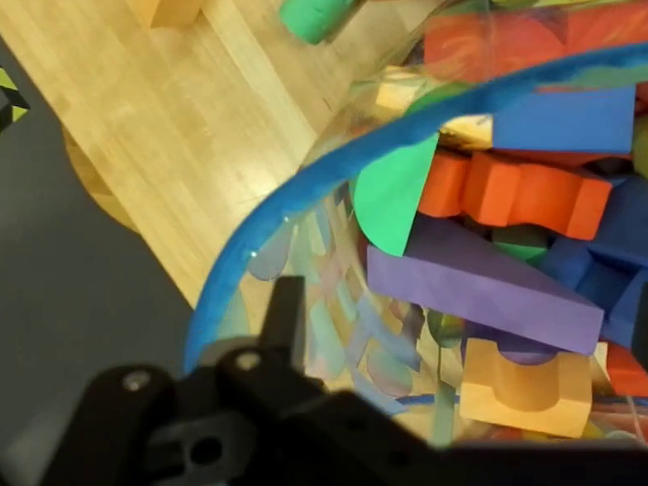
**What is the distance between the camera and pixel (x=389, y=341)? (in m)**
0.418 m

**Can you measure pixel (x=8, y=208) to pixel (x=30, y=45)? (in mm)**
1489 mm

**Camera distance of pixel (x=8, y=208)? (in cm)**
186.3 cm

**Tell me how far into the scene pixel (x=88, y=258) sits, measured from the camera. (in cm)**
184.2 cm

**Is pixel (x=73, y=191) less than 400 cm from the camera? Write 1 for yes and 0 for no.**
1

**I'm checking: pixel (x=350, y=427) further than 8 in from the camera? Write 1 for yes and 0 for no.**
0

